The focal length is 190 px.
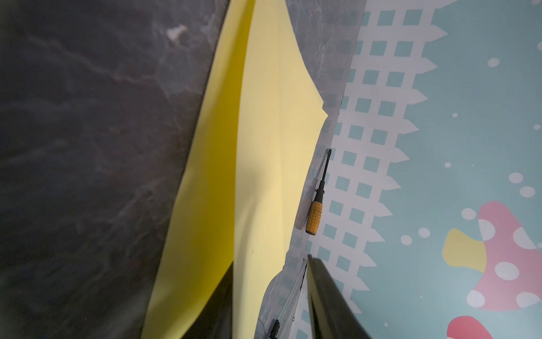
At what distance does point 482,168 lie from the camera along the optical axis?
1.189 feet

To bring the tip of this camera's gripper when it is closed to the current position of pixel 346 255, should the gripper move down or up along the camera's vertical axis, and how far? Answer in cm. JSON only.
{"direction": "down", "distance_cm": 16.0}

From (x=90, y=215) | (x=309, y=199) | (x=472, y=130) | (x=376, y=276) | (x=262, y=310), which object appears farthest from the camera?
(x=376, y=276)

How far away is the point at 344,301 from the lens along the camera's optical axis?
0.217ft

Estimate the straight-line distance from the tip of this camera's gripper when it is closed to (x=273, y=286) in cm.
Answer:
17.7

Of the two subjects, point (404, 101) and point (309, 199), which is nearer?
point (309, 199)

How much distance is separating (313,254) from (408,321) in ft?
0.774

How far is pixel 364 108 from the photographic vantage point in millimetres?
444

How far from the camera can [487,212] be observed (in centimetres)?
36.1

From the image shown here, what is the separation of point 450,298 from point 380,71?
18.62 inches

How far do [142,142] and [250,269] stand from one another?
0.385ft

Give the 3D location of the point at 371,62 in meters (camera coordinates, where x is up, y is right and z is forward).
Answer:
(0.219, 0.225, 0.435)

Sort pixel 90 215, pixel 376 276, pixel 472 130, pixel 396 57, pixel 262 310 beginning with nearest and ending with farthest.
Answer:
pixel 90 215
pixel 262 310
pixel 472 130
pixel 396 57
pixel 376 276

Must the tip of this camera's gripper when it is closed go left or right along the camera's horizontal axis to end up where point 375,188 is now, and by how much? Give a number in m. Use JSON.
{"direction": "right", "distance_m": 0.236}

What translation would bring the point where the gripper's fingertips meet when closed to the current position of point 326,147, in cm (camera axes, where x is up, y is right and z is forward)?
(8.1, 9.7, 25.4)

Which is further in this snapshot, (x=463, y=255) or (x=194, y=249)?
(x=463, y=255)

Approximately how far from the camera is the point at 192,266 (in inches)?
3.38

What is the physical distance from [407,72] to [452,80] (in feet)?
0.262

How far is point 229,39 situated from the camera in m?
0.073

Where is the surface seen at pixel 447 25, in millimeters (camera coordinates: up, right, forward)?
(262, 349, 378)

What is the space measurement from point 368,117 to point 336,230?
26.8 centimetres

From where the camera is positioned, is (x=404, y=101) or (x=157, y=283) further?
(x=404, y=101)

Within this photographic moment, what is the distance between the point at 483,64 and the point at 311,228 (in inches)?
17.16

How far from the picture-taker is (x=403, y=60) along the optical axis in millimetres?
409

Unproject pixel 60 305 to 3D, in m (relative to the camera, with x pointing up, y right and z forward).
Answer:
(-0.032, -0.052, 0.046)

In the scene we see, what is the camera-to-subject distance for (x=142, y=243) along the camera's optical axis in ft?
0.203

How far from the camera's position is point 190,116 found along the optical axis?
0.219 feet
